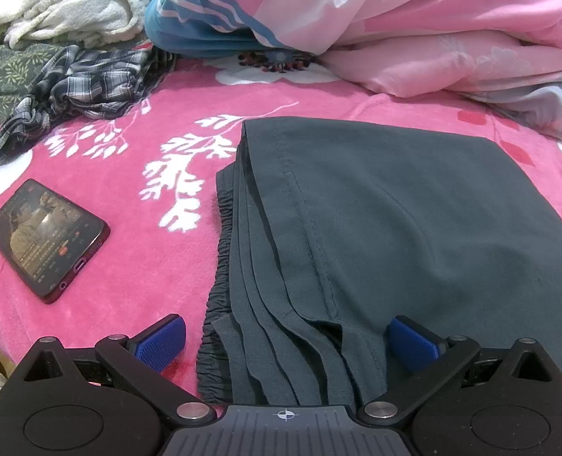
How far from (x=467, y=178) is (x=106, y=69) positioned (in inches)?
18.15

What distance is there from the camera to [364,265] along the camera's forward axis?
0.146m

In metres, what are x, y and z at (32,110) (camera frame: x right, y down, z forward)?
(-0.332, -0.162, 0.306)

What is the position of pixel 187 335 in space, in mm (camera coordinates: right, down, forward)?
(-49, 55, 153)

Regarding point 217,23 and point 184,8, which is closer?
point 184,8

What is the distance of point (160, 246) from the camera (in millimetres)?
194

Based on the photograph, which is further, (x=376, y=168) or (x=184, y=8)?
(x=184, y=8)

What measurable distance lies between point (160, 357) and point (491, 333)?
0.501 feet

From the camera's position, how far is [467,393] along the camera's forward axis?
0.187 ft

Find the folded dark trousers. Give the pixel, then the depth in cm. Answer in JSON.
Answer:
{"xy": [392, 219], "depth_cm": 15.8}

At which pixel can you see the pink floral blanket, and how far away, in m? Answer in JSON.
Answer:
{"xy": [137, 202], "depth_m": 0.226}

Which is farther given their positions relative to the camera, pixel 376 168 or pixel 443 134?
pixel 443 134

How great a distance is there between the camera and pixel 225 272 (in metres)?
0.163

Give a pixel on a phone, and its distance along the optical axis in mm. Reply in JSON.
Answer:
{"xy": [46, 239], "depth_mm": 198}

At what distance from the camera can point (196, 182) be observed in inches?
9.33

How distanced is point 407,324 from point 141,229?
0.177m

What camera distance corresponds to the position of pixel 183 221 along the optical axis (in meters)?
0.208

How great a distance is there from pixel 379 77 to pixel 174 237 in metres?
0.318

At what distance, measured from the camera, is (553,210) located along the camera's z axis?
19.6 centimetres

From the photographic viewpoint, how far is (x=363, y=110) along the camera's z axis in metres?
0.333
